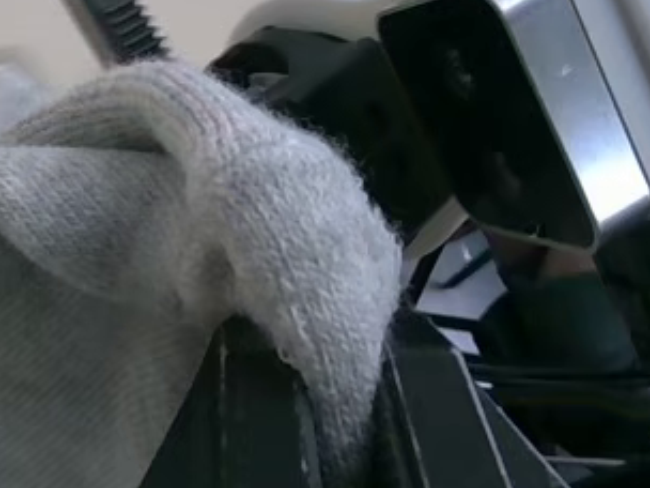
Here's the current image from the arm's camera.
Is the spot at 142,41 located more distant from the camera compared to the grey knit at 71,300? Yes.
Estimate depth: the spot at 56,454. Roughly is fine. 0.10 meters.
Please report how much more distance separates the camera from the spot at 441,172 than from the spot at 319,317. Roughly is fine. 0.08 meters.
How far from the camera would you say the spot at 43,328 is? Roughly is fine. 0.10 meters.
